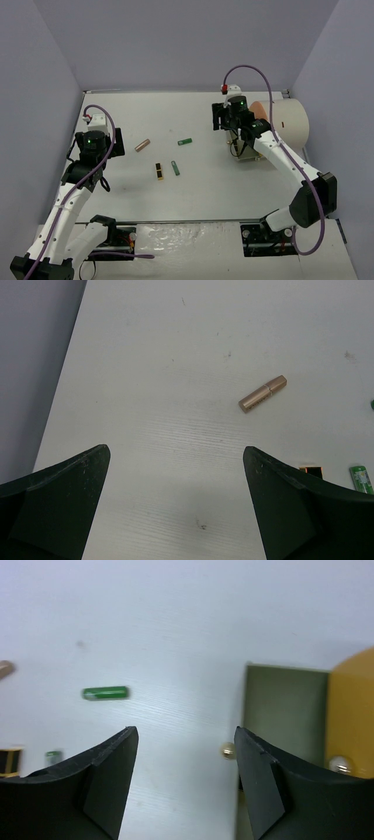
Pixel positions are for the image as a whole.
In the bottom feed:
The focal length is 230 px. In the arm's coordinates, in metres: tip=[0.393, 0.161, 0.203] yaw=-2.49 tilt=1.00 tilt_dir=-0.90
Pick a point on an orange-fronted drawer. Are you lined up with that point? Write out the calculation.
Orange-fronted drawer: pixel (287, 705)
Going straight down, the gripper lands at: (190, 731)
Error right in the picture ≈ 0.133 m
Error up in the picture ≈ 0.034 m
Picture right, in the arm's axes = (cos(yaw), sin(yaw)) = (cos(-2.49), sin(-2.49)) = (-0.795, -0.606)
Picture up, in the arm's axes = (-sin(yaw), cos(yaw)) = (0.606, -0.795)
Move = error right × picture right + error up × picture up = 0.133 × (-0.795, -0.606) + 0.034 × (0.606, -0.795) = (-0.085, -0.108) m
Goal = tip + move = (0.393, 0.161) + (-0.085, -0.108) = (0.308, 0.053) m
Distance to move = √((-0.085)² + (-0.108)²) = 0.137 m
Lined up (within 0.02 m)? 0.137 ≥ 0.02, so no
